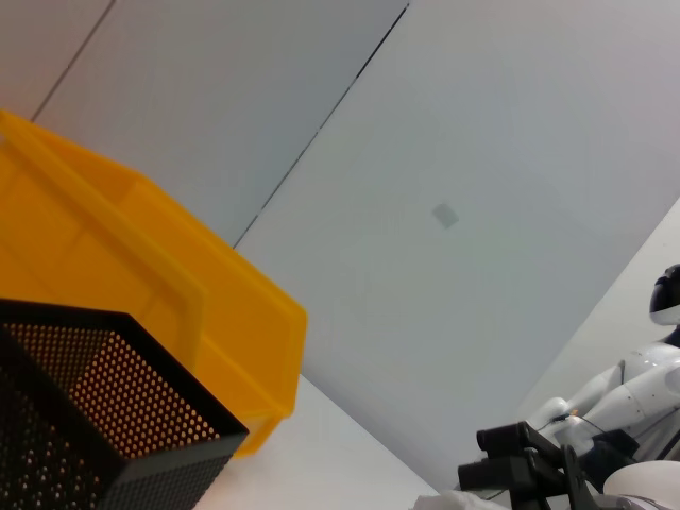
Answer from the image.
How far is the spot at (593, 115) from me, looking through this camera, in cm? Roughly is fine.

77

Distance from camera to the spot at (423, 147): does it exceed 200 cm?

No

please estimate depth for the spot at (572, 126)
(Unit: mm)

777

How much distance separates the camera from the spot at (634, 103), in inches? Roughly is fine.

30

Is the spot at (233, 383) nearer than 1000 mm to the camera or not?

Yes

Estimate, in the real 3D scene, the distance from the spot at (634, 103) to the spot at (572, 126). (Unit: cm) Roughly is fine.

7

